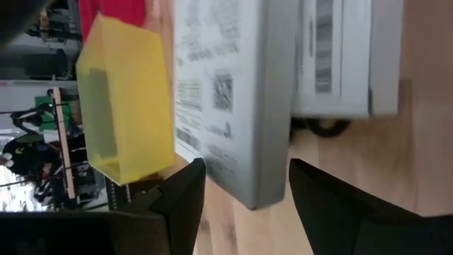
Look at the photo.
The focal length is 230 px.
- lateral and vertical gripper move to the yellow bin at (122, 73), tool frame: left: 12.7 centimeters, then up: 2.8 centimeters
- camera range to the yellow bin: 25.0 centimeters
